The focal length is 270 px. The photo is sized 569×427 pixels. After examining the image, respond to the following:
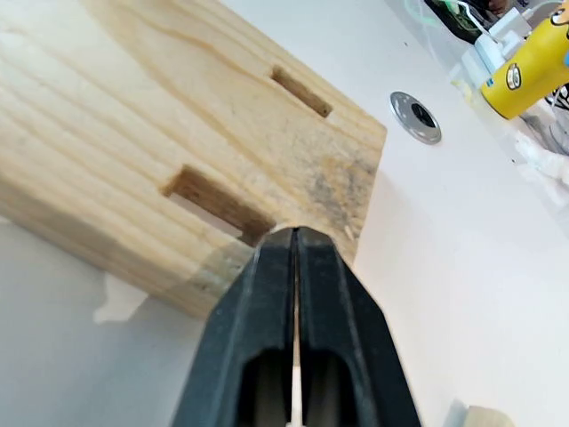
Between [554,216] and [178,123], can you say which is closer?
[178,123]

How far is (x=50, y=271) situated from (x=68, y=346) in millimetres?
24

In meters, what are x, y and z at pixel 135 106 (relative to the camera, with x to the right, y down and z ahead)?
(-0.056, -0.045, 0.100)

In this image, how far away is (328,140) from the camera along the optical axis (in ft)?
0.451

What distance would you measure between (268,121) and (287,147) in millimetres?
15

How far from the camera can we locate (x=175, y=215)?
92mm

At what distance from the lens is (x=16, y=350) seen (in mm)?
71

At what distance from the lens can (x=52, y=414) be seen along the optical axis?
0.068 meters

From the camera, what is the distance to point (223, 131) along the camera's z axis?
4.41 inches

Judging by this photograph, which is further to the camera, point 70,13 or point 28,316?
point 70,13

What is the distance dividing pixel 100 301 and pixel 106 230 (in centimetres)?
2.3

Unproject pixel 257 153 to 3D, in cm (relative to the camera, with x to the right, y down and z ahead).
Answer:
(-1.3, -3.1, 11.5)

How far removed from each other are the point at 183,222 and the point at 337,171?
0.076 m

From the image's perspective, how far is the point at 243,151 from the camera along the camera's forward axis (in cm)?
11.2

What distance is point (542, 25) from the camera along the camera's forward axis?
0.343 m

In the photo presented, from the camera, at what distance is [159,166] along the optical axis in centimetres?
9.5

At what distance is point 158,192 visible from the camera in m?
0.092

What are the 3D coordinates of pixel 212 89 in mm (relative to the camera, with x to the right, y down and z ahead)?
(-33, -60, 118)

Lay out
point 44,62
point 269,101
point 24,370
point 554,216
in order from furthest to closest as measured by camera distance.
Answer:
point 554,216 > point 269,101 > point 44,62 > point 24,370

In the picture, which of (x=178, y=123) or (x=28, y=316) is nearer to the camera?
(x=28, y=316)

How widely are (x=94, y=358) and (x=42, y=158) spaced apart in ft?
0.202

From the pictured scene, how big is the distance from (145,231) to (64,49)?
0.249ft

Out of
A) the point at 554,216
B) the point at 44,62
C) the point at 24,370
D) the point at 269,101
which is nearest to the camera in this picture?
the point at 24,370
